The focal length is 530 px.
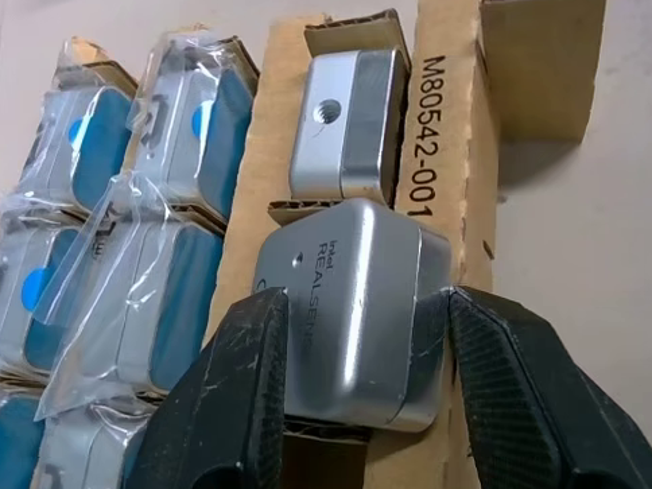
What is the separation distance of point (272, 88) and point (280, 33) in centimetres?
2.1

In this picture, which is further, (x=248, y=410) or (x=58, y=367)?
(x=58, y=367)

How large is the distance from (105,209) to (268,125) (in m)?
0.048

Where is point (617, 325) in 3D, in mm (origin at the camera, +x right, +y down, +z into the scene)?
(68, 19, 123)

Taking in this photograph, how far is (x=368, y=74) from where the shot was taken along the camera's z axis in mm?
121

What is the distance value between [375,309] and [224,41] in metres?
0.087

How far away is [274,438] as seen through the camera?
78 millimetres

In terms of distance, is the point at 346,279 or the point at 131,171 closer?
the point at 346,279

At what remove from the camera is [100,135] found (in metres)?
0.153

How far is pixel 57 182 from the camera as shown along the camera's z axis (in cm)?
14.5

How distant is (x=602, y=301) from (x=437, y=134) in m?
0.057

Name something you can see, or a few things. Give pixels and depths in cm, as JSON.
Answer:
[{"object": "cardboard divider tray", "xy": [447, 116], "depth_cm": 11.8}]

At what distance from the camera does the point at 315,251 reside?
111 mm

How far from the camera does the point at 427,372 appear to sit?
98 mm

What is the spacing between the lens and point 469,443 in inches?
3.89

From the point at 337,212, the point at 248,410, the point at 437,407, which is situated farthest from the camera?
the point at 337,212

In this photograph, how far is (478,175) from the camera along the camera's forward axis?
119 mm

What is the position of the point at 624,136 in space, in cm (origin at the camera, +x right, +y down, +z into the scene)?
(7.8, -2.8, 13.9)
